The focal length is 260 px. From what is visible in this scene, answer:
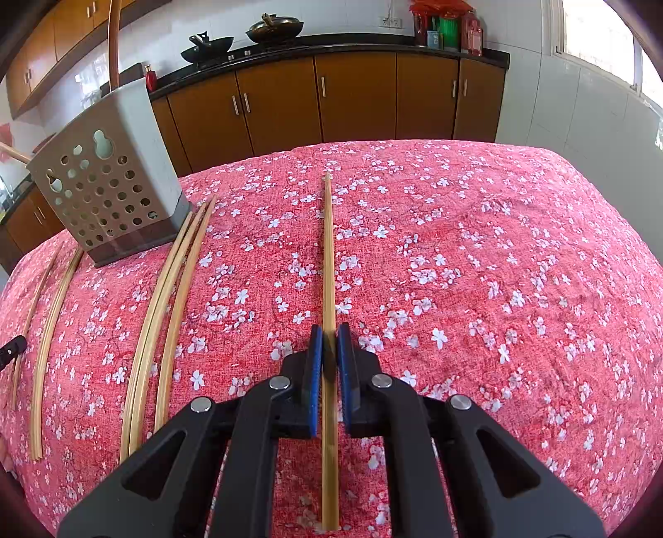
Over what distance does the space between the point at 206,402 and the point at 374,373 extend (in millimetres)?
56

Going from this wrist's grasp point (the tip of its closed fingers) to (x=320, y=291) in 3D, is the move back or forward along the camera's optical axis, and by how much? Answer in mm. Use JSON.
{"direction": "forward", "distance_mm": 20}

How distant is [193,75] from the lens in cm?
83.9

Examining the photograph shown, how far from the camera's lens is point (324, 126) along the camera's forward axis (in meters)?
1.178

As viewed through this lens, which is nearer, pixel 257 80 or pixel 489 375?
pixel 489 375

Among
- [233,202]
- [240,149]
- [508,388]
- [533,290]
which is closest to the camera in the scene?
[508,388]

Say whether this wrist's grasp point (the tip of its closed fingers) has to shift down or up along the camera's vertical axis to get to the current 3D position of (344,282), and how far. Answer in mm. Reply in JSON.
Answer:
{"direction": "up", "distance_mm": 29}

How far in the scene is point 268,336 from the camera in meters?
0.131

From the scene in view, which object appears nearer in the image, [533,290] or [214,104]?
[533,290]

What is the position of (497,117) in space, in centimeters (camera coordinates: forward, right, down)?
(116.9, 106.4, -97.1)

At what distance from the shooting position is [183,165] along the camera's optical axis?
1169mm

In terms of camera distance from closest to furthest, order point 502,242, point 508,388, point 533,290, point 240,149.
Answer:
1. point 508,388
2. point 533,290
3. point 502,242
4. point 240,149

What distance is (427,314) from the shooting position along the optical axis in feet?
0.430

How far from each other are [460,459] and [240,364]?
110 mm

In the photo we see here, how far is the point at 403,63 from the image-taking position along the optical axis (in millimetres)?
938

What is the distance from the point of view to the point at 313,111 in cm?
110.7

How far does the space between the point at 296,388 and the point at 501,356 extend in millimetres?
107

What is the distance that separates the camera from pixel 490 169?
242 mm

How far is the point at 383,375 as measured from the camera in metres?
0.078

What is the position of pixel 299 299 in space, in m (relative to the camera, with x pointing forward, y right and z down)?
(0.146, -0.018, 0.017)

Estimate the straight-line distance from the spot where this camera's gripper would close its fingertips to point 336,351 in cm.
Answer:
1.5

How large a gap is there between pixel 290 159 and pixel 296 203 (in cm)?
9.2

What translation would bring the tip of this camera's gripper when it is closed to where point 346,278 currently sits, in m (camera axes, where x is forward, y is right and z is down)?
(0.024, 0.008, -0.031)

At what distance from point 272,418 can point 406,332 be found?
85 mm

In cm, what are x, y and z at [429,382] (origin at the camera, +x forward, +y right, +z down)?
(10.7, 4.7, 5.4)

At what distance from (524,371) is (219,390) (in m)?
0.161
